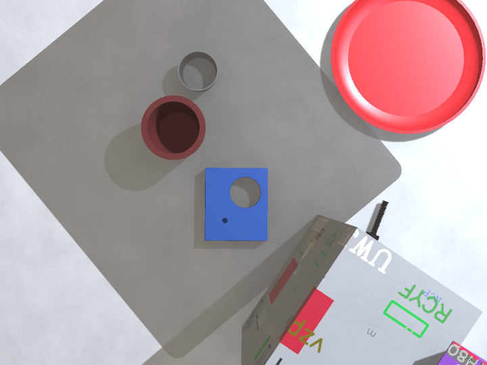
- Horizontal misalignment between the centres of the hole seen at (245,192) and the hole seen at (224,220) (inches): 1 inch
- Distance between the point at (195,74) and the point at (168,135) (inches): 2 inches
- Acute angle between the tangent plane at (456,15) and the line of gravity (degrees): 70 deg
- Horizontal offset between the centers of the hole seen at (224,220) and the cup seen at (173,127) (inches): 3 inches
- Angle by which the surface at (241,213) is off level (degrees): 0 deg
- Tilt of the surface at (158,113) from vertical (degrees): 6 deg
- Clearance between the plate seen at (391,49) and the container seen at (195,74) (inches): 4 inches
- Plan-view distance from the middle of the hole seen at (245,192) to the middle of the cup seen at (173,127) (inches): 3 inches
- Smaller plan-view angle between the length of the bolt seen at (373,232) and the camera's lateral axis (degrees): 69 deg
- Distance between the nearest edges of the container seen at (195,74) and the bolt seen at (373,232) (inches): 7 inches
